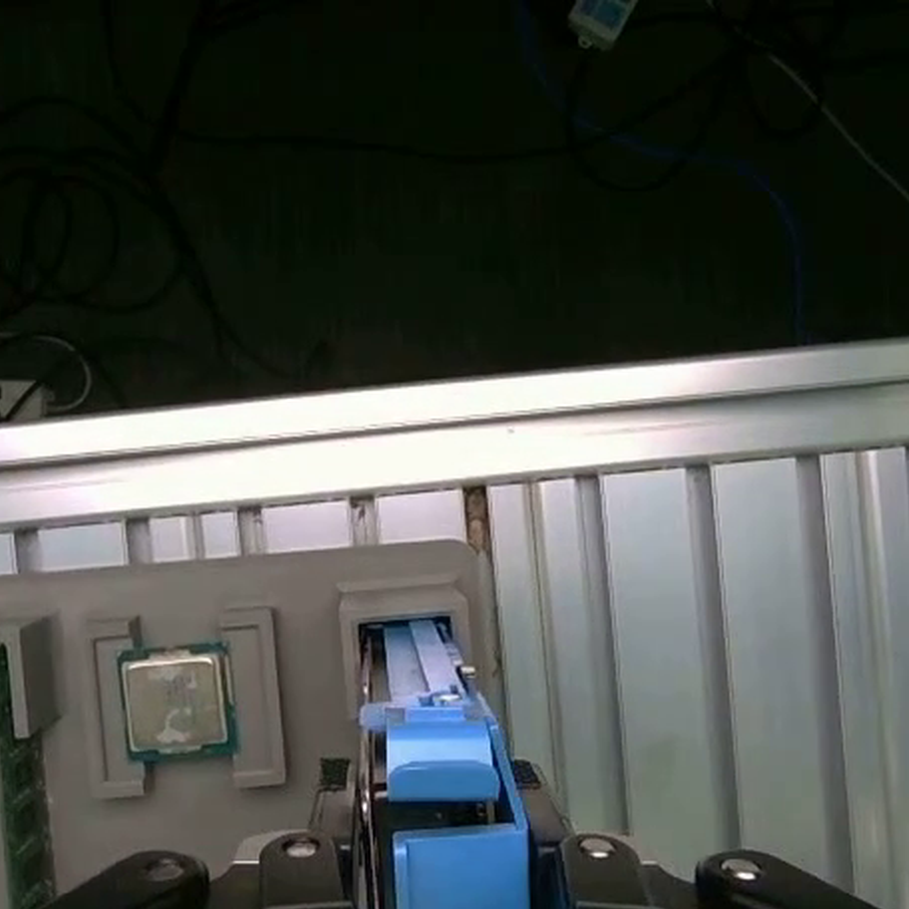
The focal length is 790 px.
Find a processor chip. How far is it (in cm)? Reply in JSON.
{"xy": [172, 702], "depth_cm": 25.8}
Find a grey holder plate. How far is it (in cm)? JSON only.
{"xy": [278, 579], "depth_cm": 27.1}
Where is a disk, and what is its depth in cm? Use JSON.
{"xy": [425, 688], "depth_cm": 17.5}
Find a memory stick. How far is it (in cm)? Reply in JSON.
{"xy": [20, 808], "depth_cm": 25.2}
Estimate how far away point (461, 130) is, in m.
1.105
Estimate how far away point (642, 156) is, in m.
1.111
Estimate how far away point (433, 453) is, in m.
0.279
